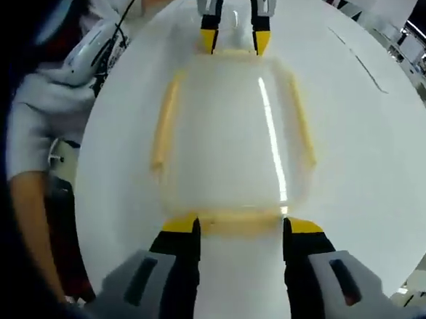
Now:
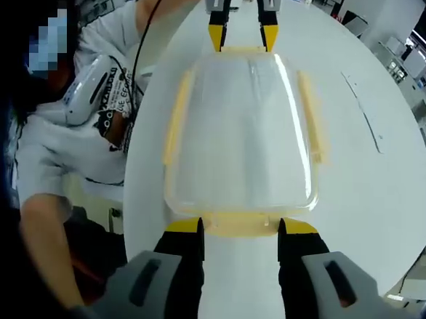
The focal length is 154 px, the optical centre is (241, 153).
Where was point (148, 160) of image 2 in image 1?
[121, 79]
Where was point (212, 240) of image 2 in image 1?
[163, 144]
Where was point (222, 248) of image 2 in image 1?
[175, 155]
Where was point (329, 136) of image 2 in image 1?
[317, 57]
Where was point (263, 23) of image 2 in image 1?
moved
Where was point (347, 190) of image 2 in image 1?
[351, 106]
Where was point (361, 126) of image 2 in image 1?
[354, 62]
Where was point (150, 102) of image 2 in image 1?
[136, 43]
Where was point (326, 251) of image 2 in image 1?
on the gripper
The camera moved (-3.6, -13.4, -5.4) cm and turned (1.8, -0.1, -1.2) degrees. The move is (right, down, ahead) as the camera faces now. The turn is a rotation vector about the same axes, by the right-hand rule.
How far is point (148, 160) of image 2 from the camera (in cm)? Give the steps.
In image 1: (121, 79)
Lens distortion: too large to triangulate
Estimated depth: about 23.1 cm
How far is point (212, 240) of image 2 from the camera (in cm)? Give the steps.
In image 1: (163, 144)
Lens distortion: too large to triangulate
Estimated depth: about 19.5 cm
